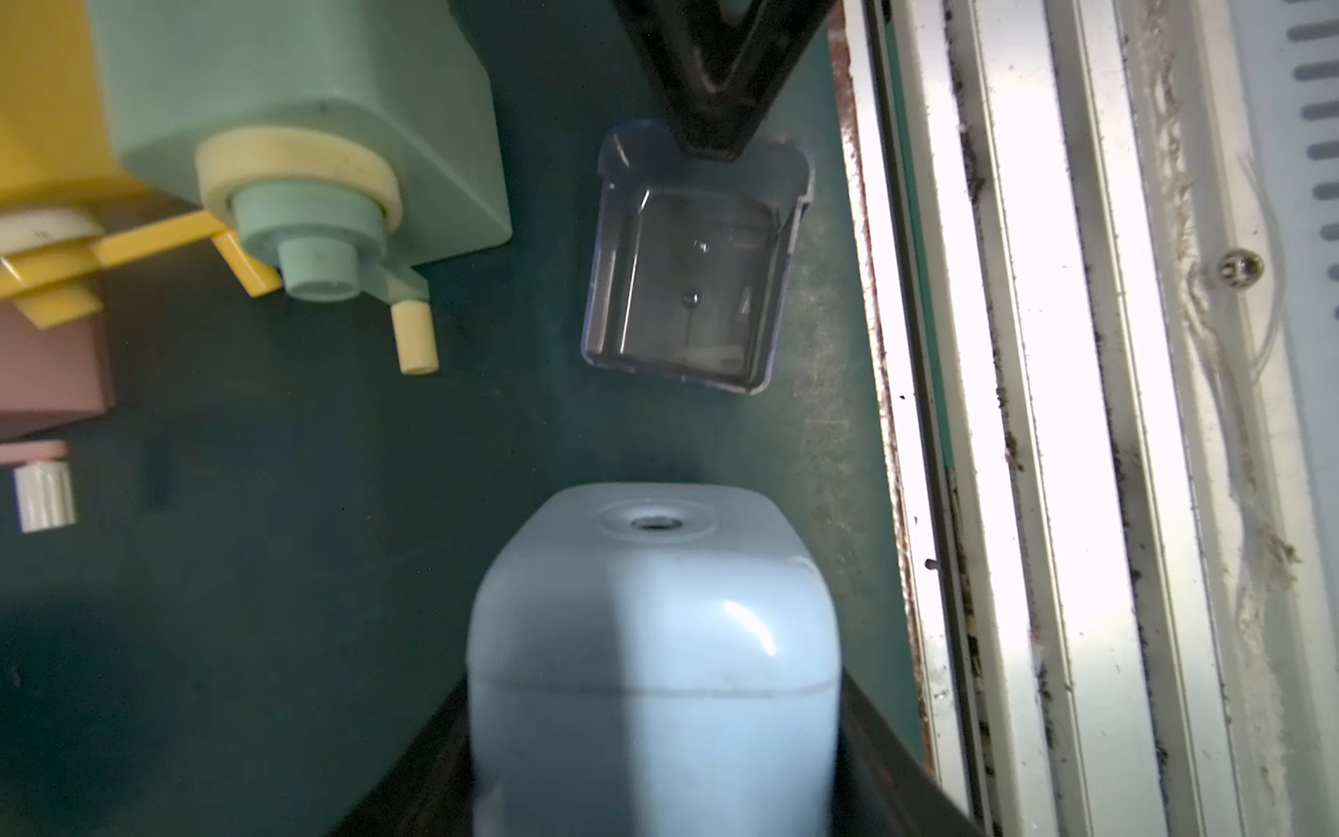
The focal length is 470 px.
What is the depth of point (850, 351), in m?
0.14
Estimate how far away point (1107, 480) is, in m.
0.14
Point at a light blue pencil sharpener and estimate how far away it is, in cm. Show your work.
Pixel: (652, 639)
Edges: (466, 660), (840, 660)
Size in the image = 840 - 466 = 374 px
True size ~ 5.5 cm
Depth = focal length * true size / size in the image = 470 * 5.5 / 374 = 6.9 cm
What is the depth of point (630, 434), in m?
0.15
